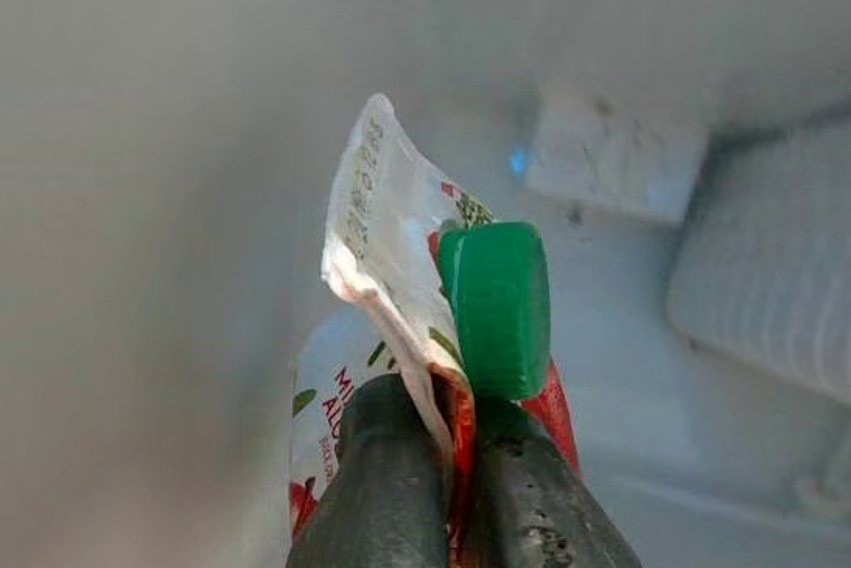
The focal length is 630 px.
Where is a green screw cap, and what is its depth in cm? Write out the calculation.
Position in the image: (493, 265)
Endpoints: (485, 224), (516, 399)
Span in the image = sqrt((516 - 485)^2 + (399 - 224)^2) = 178 px
Real span ≈ 2.7 cm
Depth = focal length * real span / span in the image = 630 * 2.7 / 178 = 9.6 cm
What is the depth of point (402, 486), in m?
0.07
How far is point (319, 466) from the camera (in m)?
0.13
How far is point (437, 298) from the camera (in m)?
0.09
